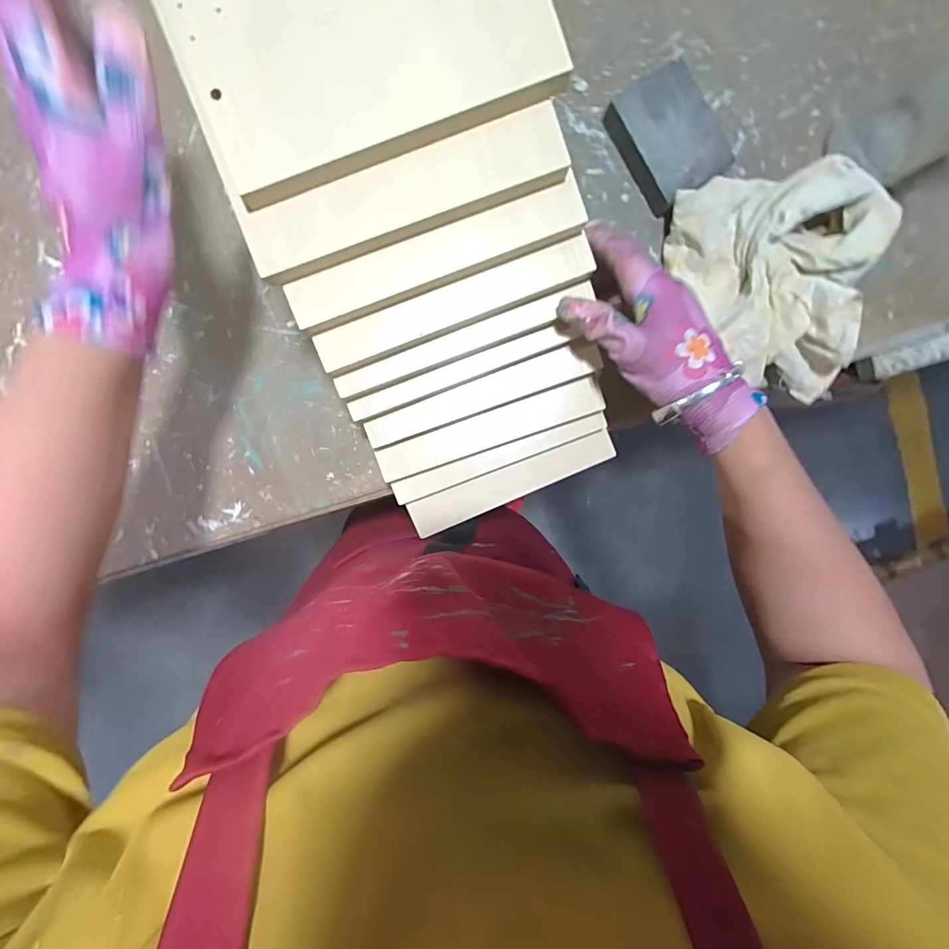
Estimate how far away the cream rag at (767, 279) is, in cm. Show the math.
Edges: (809, 163), (809, 405)
Real size ≈ 20.8 cm
Apparent size = 405 - 163 = 242 px
Focal length ≈ 420 px
Depth = focal length · real size / apparent size = 420 · 20.8 / 242 = 36.1 cm
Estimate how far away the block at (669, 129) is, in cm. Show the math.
Edges: (636, 80), (698, 187)
Real size ≈ 11.0 cm
Apparent size = √((698 - 636)² + (187 - 80)²) = 124 px
Depth = focal length · real size / apparent size = 420 · 11.0 / 124 = 37.3 cm
